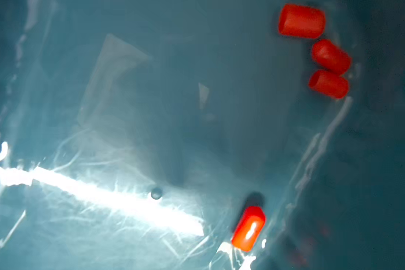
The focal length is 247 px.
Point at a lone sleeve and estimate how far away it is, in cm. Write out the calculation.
Location: (248, 228)
Edge pixels: (238, 249), (259, 207)
Span in pixels = sqrt((259 - 238)**2 + (249 - 207)**2) = 47 px
True span ~ 2.4 cm
Distance from the camera = focal length * true span / span in pixels = 247 * 2.4 / 47 = 12.6 cm
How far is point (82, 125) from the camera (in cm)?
10.8
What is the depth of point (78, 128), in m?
0.108
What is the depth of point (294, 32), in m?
0.108
